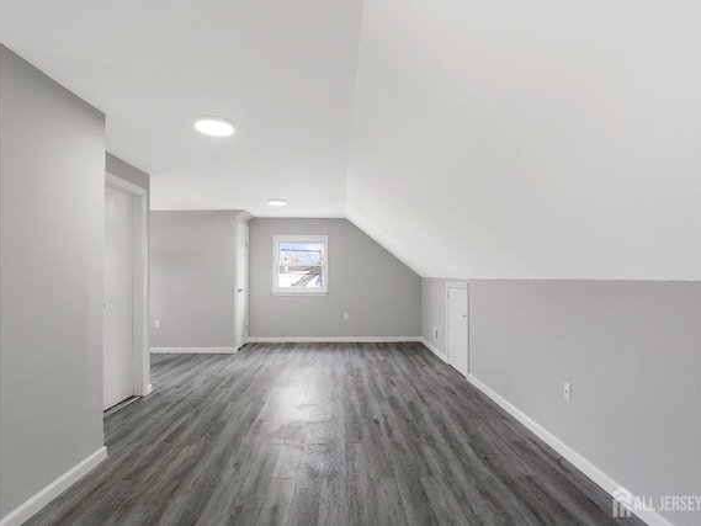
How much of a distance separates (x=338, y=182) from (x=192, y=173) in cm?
144

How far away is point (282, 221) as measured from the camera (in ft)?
21.2

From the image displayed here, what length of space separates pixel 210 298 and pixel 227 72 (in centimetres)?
437

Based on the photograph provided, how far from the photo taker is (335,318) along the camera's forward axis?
21.2ft

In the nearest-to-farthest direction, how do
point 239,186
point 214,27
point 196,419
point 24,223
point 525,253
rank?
point 214,27 < point 24,223 < point 525,253 < point 196,419 < point 239,186

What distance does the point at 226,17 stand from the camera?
1.42 meters

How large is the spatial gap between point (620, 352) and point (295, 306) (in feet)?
16.7

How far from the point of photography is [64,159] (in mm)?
2006

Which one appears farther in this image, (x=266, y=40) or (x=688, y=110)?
(x=266, y=40)

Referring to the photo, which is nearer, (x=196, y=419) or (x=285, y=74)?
(x=285, y=74)

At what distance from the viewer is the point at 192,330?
5590 mm

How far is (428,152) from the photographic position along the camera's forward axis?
207cm

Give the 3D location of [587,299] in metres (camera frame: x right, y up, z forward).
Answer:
(1.40, -0.22, 2.18)

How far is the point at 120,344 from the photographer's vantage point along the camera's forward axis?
11.0 ft

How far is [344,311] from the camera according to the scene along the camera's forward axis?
6.45m

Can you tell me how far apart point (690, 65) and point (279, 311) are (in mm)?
6037

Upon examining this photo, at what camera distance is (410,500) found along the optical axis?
1900 mm

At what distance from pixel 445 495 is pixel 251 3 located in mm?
2418

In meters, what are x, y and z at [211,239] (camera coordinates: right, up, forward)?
(-2.13, 0.36, 5.62)

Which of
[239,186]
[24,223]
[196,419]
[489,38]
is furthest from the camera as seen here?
[239,186]

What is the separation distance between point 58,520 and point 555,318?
300cm

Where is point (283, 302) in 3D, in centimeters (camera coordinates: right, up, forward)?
(-116, -69, 640)

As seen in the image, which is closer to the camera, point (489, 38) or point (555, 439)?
point (489, 38)
